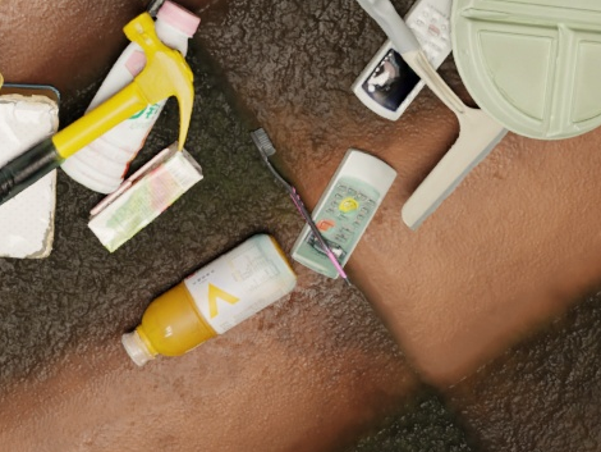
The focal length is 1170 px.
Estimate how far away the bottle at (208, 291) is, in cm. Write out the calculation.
Opposite edges: (125, 350), (285, 255)
Real size ~ 19.1 cm
Size in the image = sqrt((285 - 125)**2 + (350 - 255)**2) = 186 px
Depth = focal length * real size / size in the image = 1170 * 19.1 / 186 = 120.1 cm
